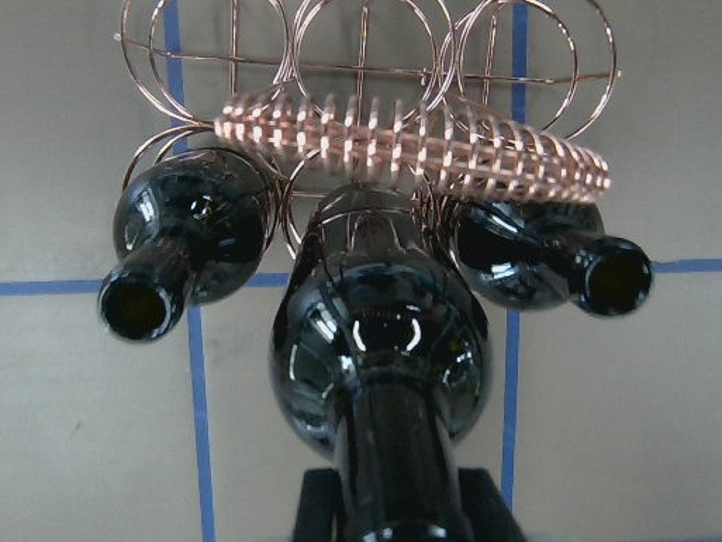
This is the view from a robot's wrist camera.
How far are the surface at <128, 404> and the surface at <4, 286> from each other?
Answer:
The surface at <4, 286> lies at a distance from the surface at <128, 404> of about 12.4 cm.
Please report the distance between the lens and the surface at <204, 310>.
Answer:
The picture puts the surface at <204, 310> at a depth of 48.0 cm.
Is the surface at <363, 355> nearer to the point the photo was taken from than the surface at <124, 3>?
Answer:
Yes.
In this picture, how far from the camera is the surface at <128, 404>?
Answer:
The camera depth at the surface at <128, 404> is 49.1 cm.
